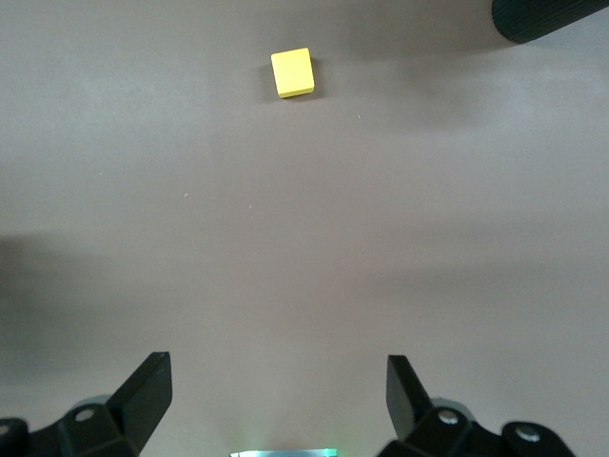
Distance of pixel (220, 362) from the lens?
Answer: 0.626 m.
Less than 0.7 m from the camera: is that where pixel (357, 122) is?
Answer: Yes.
how far is it pixel (357, 122) to pixel (3, 194)
Answer: 0.548 m.
How far does pixel (3, 194) lie from the point of view of this shot?
Answer: 0.557 m.
Of pixel (98, 130) and pixel (548, 340), which lies nearer to the camera?
Answer: Pixel (98, 130).
